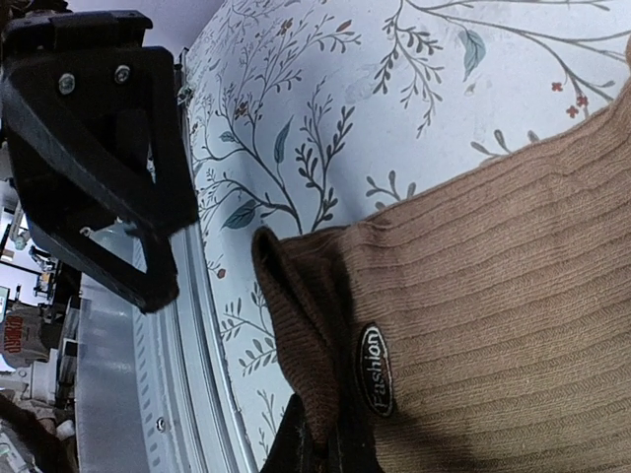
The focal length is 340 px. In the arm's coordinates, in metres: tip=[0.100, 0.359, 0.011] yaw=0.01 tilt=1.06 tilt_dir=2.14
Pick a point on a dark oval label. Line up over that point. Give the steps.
Dark oval label: pixel (373, 362)
Going straight down, the gripper lands at: (340, 403)
Offset right in the picture ≈ 0.016 m
Offset up in the picture ≈ 0.013 m
Picture right, in the arm's axes = (cos(yaw), sin(yaw)) = (cos(0.01), sin(0.01)) = (1.000, 0.010)
Picture up, in the arm's axes = (-sin(yaw), cos(yaw)) = (-0.010, 1.000)
Move = offset right × picture right + offset up × picture up = 0.016 × (1.000, 0.010) + 0.013 × (-0.010, 1.000) = (0.016, 0.013) m
New position = tip + move = (0.100, 0.359) + (0.016, 0.013) = (0.116, 0.372) m
Distance to move = √(0.016² + 0.013²) = 0.021 m
Lined up already (within 0.02 m)? 0.021 ≥ 0.02, so no
